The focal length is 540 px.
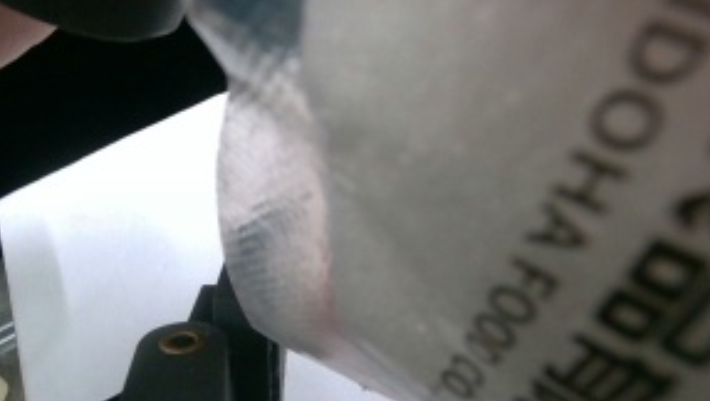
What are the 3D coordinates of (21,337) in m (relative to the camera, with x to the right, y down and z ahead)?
(-0.186, 0.076, 0.281)

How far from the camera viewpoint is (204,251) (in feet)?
0.984

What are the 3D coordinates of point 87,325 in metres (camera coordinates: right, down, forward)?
(-0.145, 0.068, 0.277)

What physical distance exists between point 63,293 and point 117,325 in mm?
52

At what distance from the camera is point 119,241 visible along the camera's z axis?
318 millimetres

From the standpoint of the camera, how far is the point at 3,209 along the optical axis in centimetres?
36.2

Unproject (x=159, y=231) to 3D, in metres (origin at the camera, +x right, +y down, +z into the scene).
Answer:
(-0.119, 0.019, 0.319)

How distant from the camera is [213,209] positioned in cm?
32.3

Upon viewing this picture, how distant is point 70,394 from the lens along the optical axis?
247 millimetres

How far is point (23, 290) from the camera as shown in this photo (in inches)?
12.02

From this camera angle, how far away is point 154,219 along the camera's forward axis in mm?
327

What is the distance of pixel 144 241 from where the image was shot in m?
0.315

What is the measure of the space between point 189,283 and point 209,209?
0.056 m

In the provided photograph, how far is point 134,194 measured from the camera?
347 mm

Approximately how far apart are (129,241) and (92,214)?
0.152 feet
